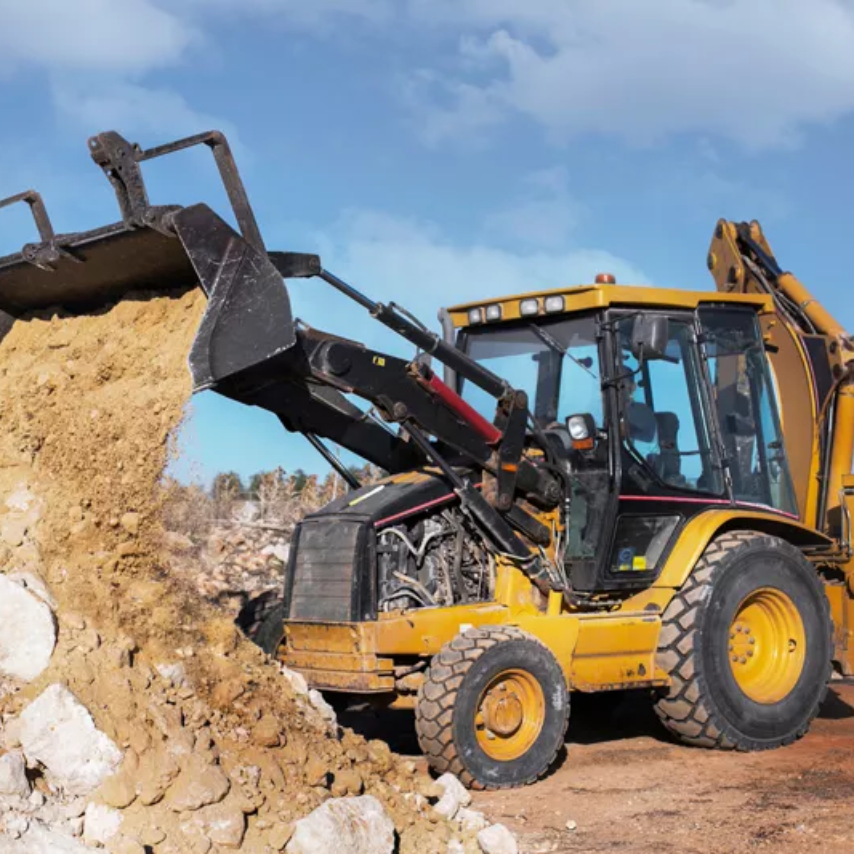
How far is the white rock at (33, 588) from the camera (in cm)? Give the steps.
Edge pixels: (8, 572), (57, 607)
True size ~ 28.8 cm
Size in pixels = sqrt((57 - 8)**2 + (607 - 572)**2) = 60 px
Focal length ~ 1290 px
Depth = focal length * true size / size in pixels = 1290 * 28.8 / 60 = 619.2 cm
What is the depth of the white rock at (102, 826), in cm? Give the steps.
Edge pixels: (109, 806), (97, 844)
True size ~ 16.6 cm
Size in pixels = sqrt((109 - 97)**2 + (844 - 806)**2) = 40 px
Depth = focal length * true size / size in pixels = 1290 * 16.6 / 40 = 535.4 cm
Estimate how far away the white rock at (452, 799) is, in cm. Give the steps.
Edge pixels: (449, 773), (449, 819)
True size ~ 22.7 cm
Size in pixels = 819 - 773 = 46 px
Depth = focal length * true size / size in pixels = 1290 * 22.7 / 46 = 636.6 cm
